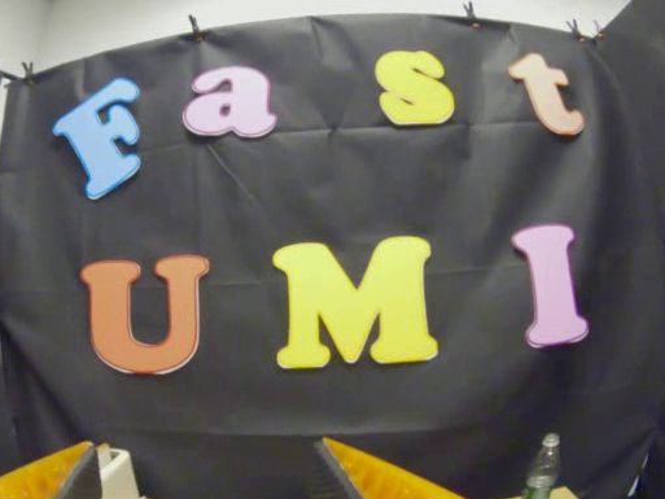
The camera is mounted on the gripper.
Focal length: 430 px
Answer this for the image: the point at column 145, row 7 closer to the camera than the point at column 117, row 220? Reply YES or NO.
NO.

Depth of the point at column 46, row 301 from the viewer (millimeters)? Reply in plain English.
Looking through the camera, the point at column 46, row 301 is about 857 mm away.

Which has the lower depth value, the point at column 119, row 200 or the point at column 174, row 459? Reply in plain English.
Between the point at column 119, row 200 and the point at column 174, row 459, the one closer to the camera is the point at column 174, row 459.

